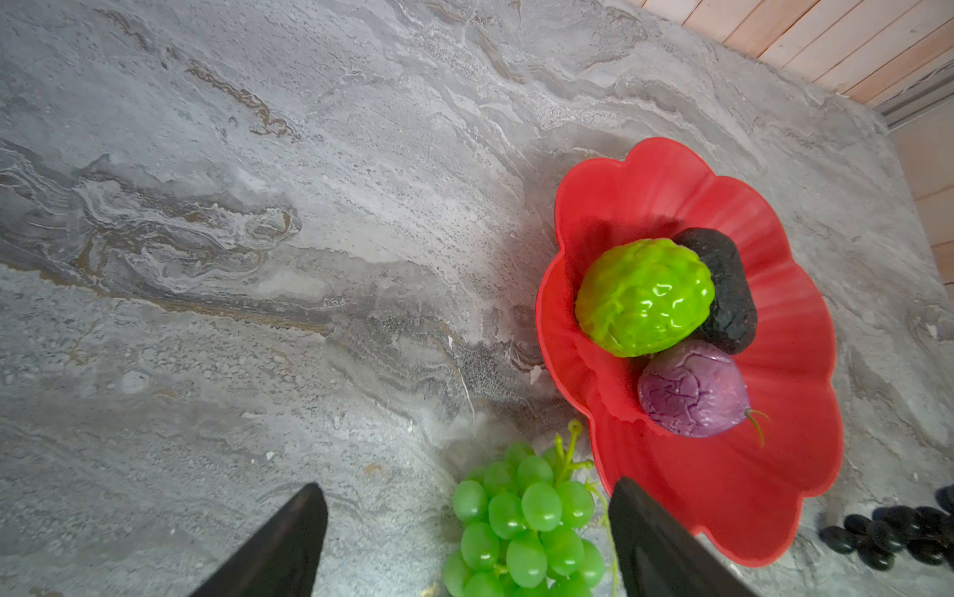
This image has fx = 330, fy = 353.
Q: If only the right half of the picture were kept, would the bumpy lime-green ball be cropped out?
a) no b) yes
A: a
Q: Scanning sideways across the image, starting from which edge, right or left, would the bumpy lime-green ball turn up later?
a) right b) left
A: b
